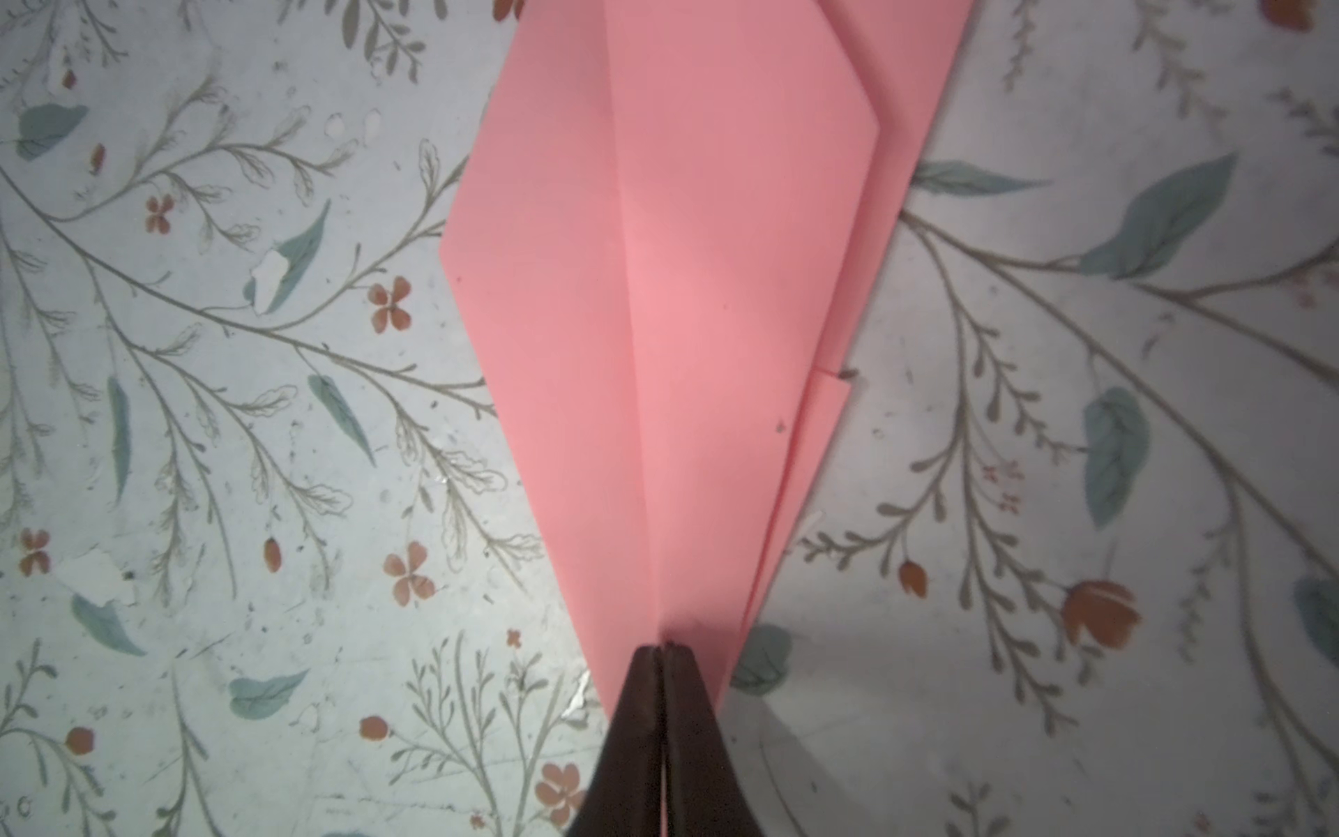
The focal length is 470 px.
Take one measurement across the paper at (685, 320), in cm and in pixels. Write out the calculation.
Physical size ≈ 9.6 cm
Opposite edges: (442, 244), (836, 368)
Apparent size = √((836 - 442)² + (368 - 244)²) = 413 px
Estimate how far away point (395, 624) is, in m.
0.113
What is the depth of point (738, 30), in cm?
9.9
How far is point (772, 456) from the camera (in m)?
0.093
